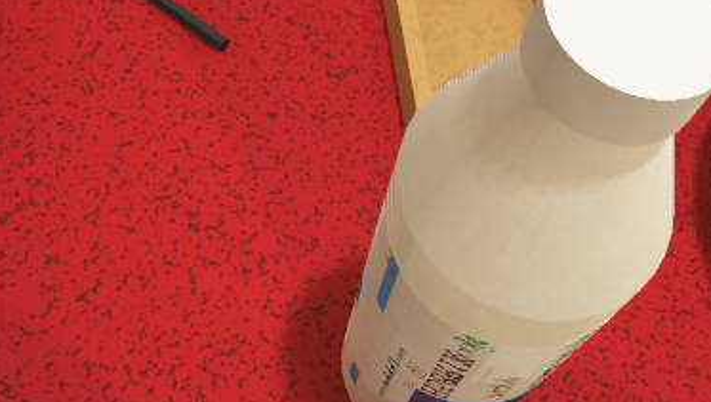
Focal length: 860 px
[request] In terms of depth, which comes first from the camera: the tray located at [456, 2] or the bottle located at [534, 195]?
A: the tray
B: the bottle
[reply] B: the bottle
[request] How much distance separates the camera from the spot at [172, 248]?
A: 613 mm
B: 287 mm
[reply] B: 287 mm
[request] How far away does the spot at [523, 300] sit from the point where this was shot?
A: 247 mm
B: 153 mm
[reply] B: 153 mm
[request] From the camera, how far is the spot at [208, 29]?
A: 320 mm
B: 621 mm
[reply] A: 320 mm
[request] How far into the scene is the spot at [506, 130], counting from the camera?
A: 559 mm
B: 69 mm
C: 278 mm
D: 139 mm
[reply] D: 139 mm
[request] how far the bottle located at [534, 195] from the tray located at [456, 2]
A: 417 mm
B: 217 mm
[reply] B: 217 mm
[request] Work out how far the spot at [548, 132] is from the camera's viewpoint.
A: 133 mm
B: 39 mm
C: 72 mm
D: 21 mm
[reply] A: 133 mm
